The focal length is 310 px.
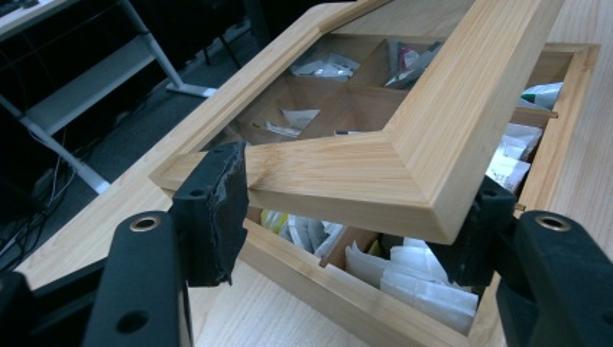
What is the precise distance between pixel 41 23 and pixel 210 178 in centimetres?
204.3

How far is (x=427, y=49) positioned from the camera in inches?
10.51

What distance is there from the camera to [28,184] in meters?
1.705

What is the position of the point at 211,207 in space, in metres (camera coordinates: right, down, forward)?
(-0.023, 0.008, 0.076)

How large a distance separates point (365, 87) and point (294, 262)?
0.494 ft

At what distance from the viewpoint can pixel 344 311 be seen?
164 mm

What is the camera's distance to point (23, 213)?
4.492 ft

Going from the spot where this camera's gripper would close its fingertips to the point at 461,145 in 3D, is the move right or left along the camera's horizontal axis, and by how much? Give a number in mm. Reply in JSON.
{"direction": "right", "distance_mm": 25}

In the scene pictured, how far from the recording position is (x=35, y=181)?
5.709 feet

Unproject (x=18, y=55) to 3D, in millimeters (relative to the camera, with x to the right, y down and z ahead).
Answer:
(-1378, -565, 1491)

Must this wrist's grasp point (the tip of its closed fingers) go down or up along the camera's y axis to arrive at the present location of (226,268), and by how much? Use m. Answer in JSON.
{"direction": "down", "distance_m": 0.023}

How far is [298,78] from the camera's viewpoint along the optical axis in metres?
0.286

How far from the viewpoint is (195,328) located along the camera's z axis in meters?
0.233

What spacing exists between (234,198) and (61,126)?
1.987 metres

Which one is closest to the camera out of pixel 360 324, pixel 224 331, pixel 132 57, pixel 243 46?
pixel 360 324

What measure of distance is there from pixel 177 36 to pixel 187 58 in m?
0.163

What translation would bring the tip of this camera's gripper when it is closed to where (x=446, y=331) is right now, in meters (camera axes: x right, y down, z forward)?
(0.045, 0.060, 0.011)

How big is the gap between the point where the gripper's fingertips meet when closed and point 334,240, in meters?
0.062

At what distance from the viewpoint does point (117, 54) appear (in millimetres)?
1766

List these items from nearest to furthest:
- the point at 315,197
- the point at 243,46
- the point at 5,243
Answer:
the point at 315,197 < the point at 5,243 < the point at 243,46

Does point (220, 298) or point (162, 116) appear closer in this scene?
point (220, 298)

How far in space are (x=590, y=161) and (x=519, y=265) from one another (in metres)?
0.242

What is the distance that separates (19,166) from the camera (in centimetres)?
166.8

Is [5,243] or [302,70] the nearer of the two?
[302,70]

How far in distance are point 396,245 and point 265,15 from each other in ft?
4.581

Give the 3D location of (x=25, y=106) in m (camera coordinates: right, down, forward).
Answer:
(-1.420, -0.341, 1.572)

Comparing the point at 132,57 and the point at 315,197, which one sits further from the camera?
the point at 132,57
